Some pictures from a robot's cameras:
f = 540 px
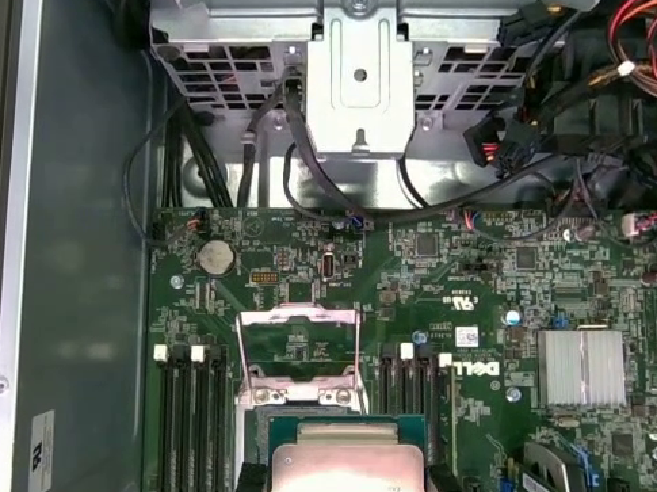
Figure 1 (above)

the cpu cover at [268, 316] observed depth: 0.309 m
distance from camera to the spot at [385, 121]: 0.241 m
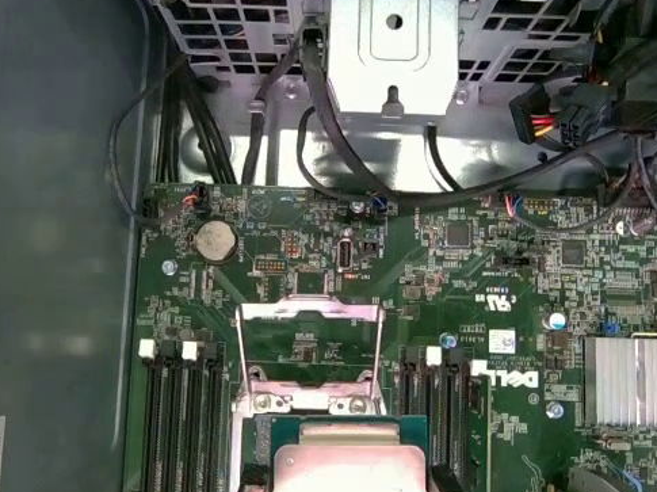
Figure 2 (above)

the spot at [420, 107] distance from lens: 0.198 m
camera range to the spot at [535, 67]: 0.273 m
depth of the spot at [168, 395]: 0.260 m
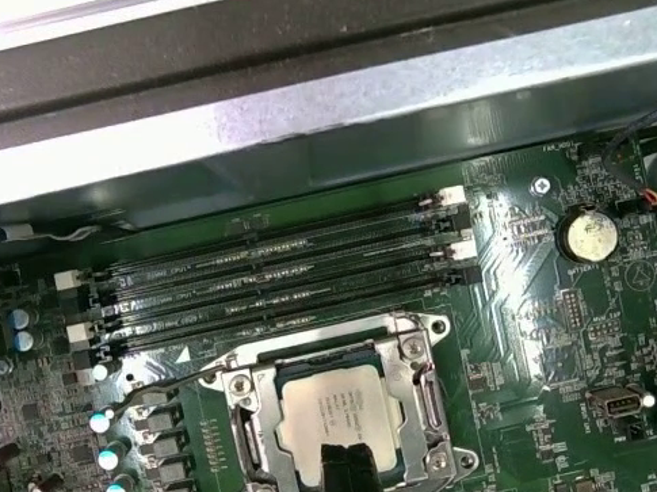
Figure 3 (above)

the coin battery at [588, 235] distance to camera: 0.212 m
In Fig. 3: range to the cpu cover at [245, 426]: 0.210 m
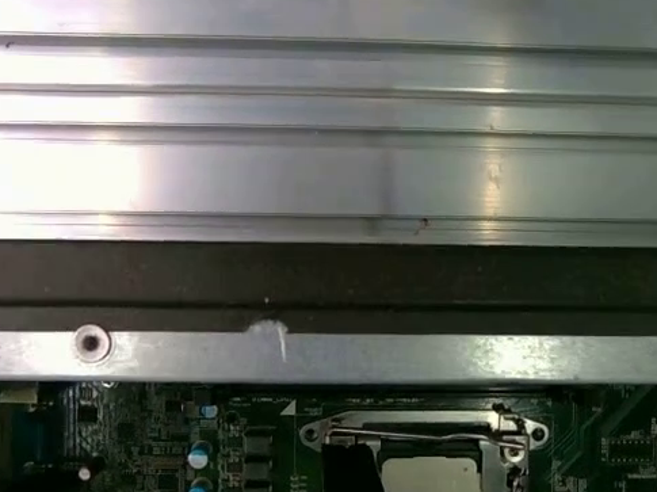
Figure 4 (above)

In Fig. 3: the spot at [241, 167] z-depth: 0.143 m
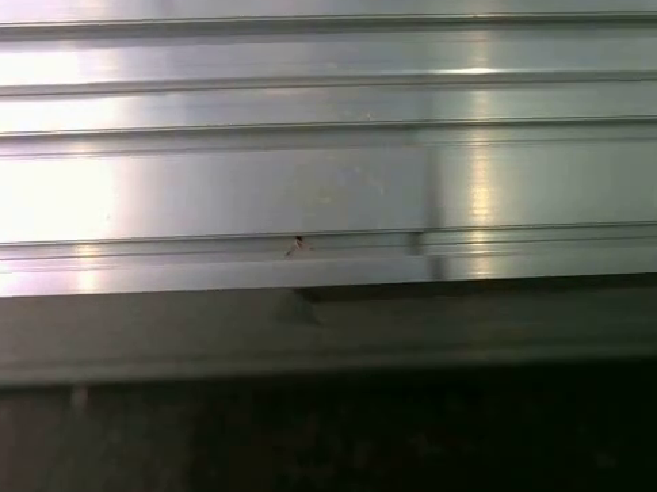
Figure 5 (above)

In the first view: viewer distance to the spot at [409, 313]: 0.312 m
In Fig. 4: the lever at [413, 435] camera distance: 0.214 m
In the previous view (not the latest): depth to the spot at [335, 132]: 0.242 m
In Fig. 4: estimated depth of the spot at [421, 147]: 0.245 m
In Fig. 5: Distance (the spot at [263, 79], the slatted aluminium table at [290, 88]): 0.010 m
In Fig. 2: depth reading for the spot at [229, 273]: 0.271 m
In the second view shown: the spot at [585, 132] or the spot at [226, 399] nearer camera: the spot at [585, 132]
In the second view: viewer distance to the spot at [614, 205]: 0.267 m
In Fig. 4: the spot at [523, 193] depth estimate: 0.249 m
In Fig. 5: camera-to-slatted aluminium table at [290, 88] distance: 0.194 m
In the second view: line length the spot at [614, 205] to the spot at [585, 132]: 0.091 m
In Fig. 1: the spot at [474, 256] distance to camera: 0.316 m
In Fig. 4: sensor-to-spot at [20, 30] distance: 0.233 m
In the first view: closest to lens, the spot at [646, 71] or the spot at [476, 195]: the spot at [646, 71]
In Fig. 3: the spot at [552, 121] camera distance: 0.178 m
